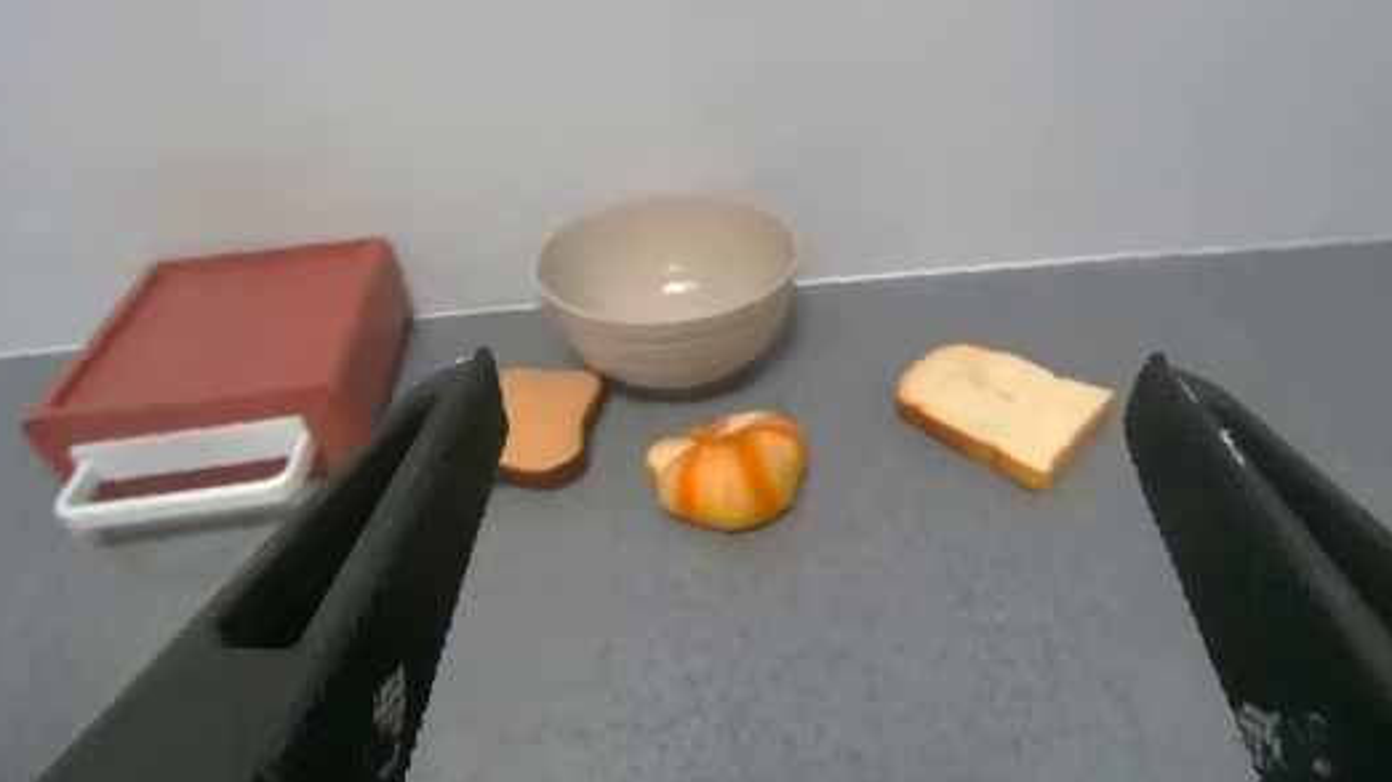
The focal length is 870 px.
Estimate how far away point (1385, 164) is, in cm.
77.7
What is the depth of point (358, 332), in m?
0.631
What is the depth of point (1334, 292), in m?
0.739
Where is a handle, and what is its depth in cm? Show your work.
Position in the image: (230, 444)
Endpoints: (62, 491), (313, 458)
Size in the image = sqrt((313 - 62)^2 + (491 - 458)^2) = 253 px
True size ≈ 15.6 cm
Distance = focal length * true size / size in the image = 870 * 15.6 / 253 = 53.6 cm
